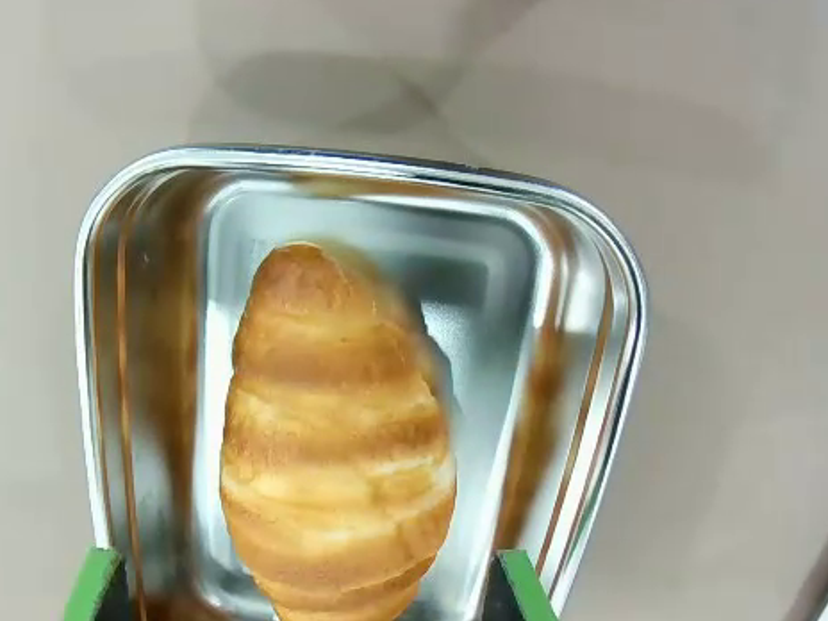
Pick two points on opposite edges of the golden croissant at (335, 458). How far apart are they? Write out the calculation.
Actual span ≈ 6.5 cm
Opposite edges: (220, 458), (454, 458)
Span in pixels = 454 − 220 = 234 px
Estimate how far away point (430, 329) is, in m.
0.18
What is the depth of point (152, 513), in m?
0.19
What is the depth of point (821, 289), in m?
0.16
